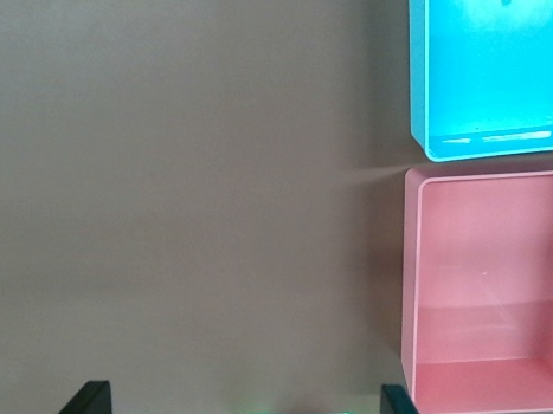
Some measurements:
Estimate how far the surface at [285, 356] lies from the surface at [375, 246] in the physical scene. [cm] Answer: About 21.8 centimeters.
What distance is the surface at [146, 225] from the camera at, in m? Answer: It's roughly 0.626 meters from the lens.
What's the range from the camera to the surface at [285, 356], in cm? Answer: The depth is 68.2 centimeters.
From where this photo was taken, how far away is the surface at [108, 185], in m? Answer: The surface at [108, 185] sits about 0.610 meters away.
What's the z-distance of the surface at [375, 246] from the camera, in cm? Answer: It's about 62.8 centimeters away.
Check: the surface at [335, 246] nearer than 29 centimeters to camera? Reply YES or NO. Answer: NO
